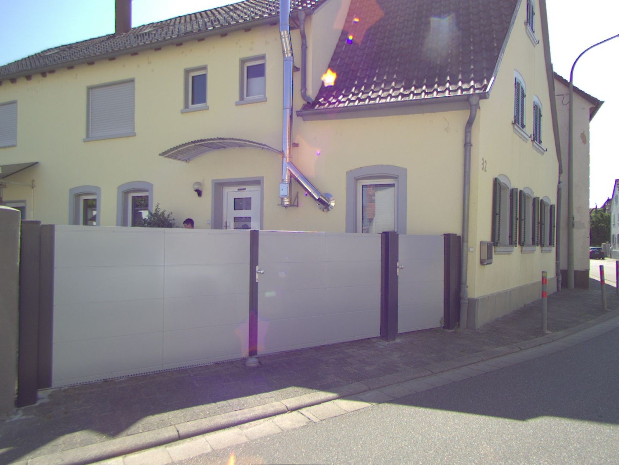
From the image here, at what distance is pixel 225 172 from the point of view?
842cm

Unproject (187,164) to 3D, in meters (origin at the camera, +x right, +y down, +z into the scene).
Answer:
(-2.84, -1.53, 8.74)

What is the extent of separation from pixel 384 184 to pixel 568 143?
9.54 m

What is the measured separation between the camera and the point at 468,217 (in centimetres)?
680

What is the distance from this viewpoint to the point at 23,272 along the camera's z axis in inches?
132

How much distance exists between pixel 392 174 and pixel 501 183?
275 cm

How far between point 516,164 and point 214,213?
280 inches

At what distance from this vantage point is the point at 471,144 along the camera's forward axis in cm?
677

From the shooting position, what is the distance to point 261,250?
4777mm

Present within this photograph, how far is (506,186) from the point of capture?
8.51 metres

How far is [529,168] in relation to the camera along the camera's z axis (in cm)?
1010

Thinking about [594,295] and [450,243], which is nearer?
[450,243]

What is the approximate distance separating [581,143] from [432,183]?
9.42m

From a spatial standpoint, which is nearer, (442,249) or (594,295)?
(442,249)

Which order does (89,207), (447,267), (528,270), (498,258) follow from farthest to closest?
(89,207)
(528,270)
(498,258)
(447,267)

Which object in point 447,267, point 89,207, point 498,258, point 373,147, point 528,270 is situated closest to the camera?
point 447,267

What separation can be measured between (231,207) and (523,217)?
750cm

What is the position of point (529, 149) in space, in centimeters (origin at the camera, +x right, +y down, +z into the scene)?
(565, -205, 1010)

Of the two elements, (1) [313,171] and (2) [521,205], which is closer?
(1) [313,171]

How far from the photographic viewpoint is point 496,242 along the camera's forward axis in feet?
25.4

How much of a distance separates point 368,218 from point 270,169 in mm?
2297

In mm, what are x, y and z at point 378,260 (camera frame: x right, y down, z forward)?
(1049, 413, 5870)

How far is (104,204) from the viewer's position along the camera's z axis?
9515 millimetres
